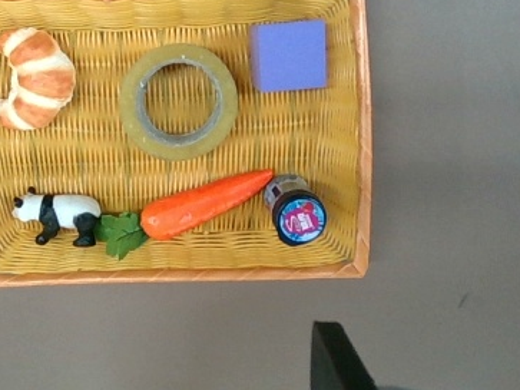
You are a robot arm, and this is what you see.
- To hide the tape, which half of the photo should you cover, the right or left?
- left
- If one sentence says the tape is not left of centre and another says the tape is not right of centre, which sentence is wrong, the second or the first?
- the first
